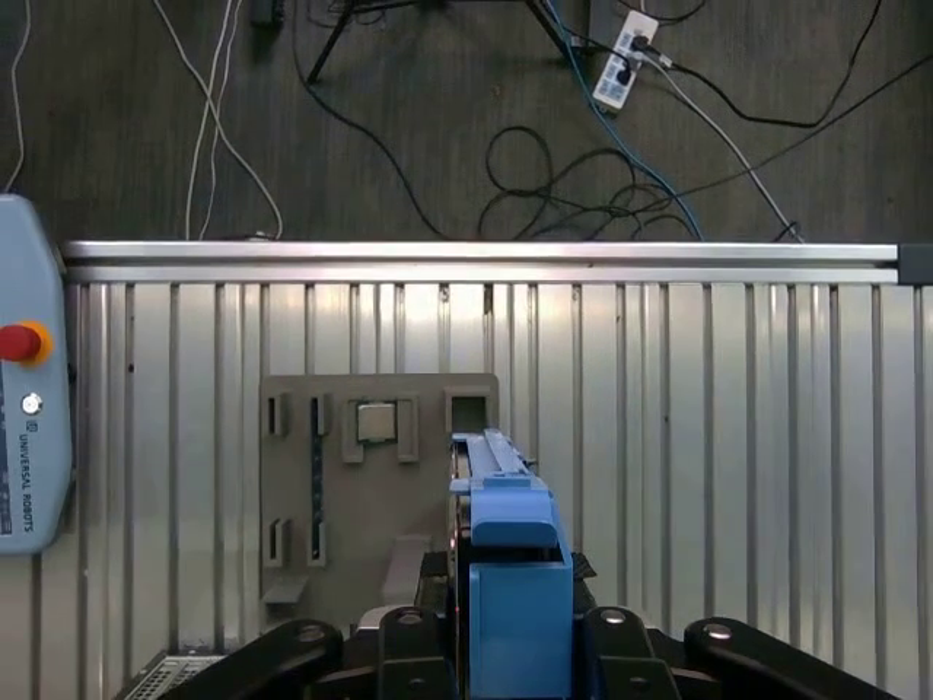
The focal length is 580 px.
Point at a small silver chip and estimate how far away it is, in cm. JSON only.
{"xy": [376, 423], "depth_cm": 49.8}
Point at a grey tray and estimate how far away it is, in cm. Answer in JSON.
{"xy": [372, 483], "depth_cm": 50.5}
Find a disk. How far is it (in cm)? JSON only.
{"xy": [513, 533], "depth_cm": 12.4}
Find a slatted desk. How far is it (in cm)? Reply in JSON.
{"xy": [729, 439], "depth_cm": 52.5}
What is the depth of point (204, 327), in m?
0.513
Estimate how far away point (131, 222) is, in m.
1.353
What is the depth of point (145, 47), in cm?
135.9
